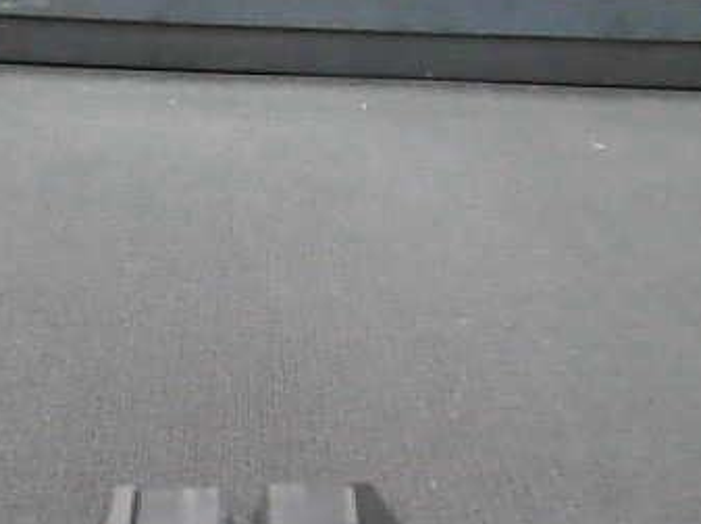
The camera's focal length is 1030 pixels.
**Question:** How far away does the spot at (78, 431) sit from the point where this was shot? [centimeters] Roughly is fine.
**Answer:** 38 centimeters

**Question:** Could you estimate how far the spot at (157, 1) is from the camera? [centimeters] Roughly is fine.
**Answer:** 84 centimeters

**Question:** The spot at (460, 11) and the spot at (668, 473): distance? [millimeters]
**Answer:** 559 millimeters

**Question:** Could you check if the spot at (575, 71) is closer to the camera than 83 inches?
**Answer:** Yes

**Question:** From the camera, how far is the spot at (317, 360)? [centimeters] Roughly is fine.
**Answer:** 44 centimeters

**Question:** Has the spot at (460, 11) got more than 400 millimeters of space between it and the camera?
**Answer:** Yes

